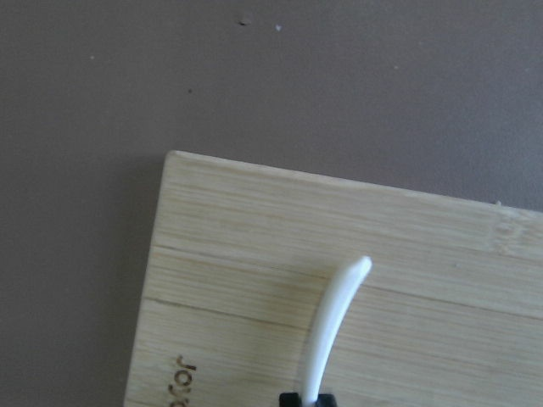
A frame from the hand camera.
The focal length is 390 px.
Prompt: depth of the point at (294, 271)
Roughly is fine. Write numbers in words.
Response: Sixteen centimetres.

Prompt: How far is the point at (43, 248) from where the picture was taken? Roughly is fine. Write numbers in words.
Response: Eighteen centimetres.

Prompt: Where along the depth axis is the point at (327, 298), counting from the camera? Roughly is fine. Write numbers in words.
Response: Sixteen centimetres.

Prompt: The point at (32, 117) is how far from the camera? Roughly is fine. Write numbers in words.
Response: Eighteen centimetres.

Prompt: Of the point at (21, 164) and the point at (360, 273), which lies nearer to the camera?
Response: The point at (360, 273).

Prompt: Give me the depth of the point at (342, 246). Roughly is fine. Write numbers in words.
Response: Sixteen centimetres.

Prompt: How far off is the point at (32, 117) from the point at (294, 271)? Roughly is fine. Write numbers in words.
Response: Fourteen centimetres.

